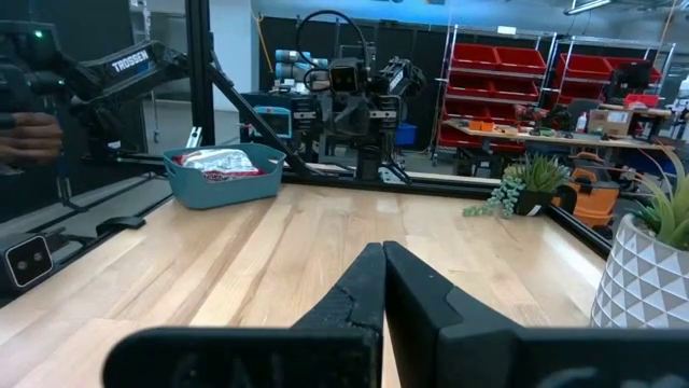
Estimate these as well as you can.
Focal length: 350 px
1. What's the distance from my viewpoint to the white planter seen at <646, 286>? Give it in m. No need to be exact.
0.30 m
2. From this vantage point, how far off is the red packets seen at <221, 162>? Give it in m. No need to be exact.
0.62 m
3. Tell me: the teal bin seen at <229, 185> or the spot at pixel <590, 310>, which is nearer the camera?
The spot at pixel <590, 310>
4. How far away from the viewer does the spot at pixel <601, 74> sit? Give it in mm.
3545 mm
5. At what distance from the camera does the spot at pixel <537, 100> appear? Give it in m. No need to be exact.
3.57 m
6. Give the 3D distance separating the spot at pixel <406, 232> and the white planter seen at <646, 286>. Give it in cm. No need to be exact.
32 cm
